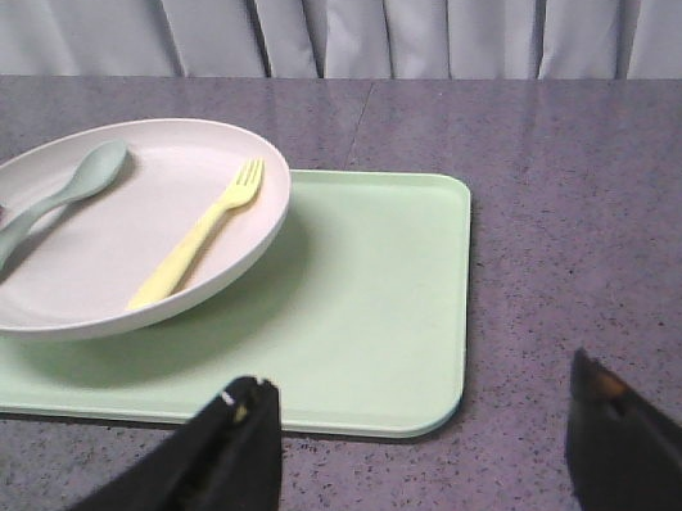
Where does the tray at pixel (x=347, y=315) sit laterally compared with the fingertips?
a. right: 0.044m
b. left: 0.044m
b
tool tip to the fork, distance please
a. 1.725m
b. 0.841m
c. 3.541m
d. 0.410m
d
whats the distance to the plate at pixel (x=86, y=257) from the gripper fingers
a. 0.423m
b. 0.803m
c. 0.223m
a
The tray: how far in front of the fingers, along the direction the hand points?
a. 0.501m
b. 0.927m
c. 0.271m
d. 1.716m
c
